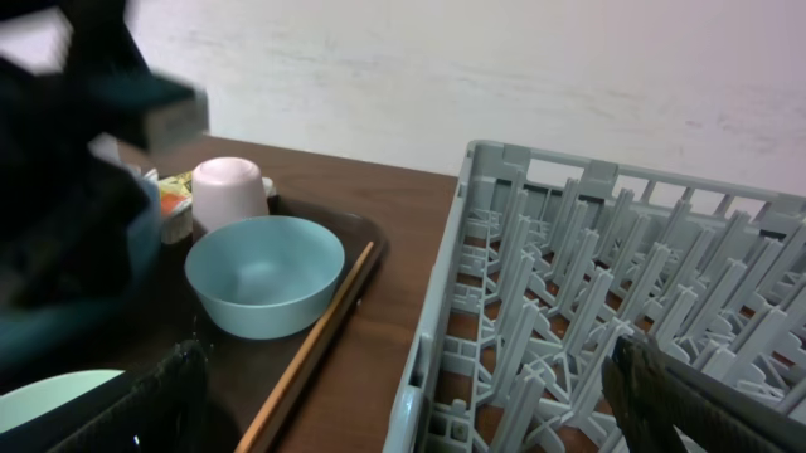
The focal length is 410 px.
Going by the picture from the wrist, should the gripper shift up or shift down to point at the chopstick? down
does the brown tray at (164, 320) fall within 18 centimetres of gripper tips no
Relative to the hand, does the small bowl at (265, 264) fall on the left or right? left
Along the approach direction, how far must the gripper still advance to reach the chopstick? approx. 10.4 centimetres
Q: lateral offset of the chopstick from the end effector's fingertips. 8.1 centimetres to the left
how much further forward from the jaw tips to the small bowl at (265, 264) approx. 25.0 centimetres
